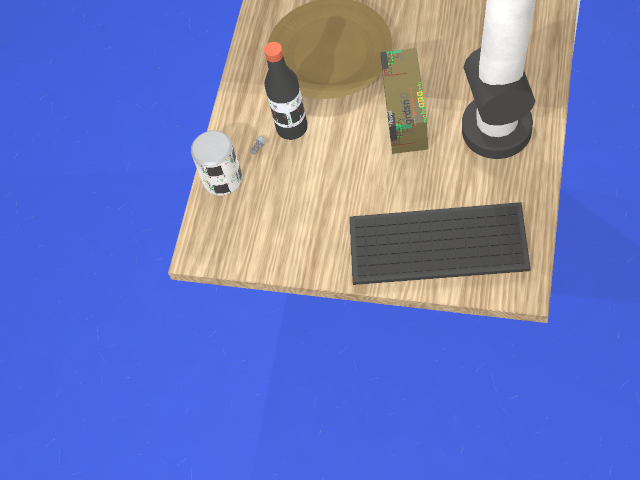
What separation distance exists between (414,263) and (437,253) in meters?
0.043

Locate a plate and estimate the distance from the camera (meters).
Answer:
(333, 46), 2.111 meters

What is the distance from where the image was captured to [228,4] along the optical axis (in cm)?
344.3

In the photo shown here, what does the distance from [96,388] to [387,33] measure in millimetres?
1318

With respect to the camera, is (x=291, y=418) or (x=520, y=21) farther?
(x=291, y=418)

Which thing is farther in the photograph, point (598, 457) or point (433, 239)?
point (598, 457)

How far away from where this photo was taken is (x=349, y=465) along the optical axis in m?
2.681

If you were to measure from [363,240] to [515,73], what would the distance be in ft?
1.253

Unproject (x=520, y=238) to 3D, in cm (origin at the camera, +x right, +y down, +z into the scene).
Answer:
(34.2, -0.3, 184.9)

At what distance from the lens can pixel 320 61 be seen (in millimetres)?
2097

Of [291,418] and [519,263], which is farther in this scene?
[291,418]

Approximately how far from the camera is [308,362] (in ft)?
9.268

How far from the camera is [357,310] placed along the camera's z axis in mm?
2880

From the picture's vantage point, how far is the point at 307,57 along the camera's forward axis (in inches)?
82.88

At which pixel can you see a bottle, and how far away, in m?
(284, 95), 1.902 m

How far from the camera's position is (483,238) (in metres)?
1.857

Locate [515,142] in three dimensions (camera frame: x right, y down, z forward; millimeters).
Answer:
(346, -173, 1921)

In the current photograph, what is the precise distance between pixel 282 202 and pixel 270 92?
0.200 meters

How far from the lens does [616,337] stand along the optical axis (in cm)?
275.9
